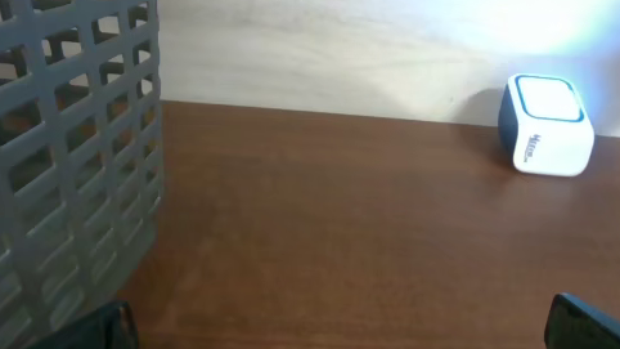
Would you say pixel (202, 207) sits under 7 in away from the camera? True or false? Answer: False
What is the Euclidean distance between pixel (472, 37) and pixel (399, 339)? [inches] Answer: About 17.2 in
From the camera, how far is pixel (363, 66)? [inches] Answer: About 23.5 in
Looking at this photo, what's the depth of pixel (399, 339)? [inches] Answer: About 11.5 in
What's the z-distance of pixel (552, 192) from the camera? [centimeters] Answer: About 45.8 cm
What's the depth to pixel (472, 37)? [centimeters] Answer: About 55.7 cm
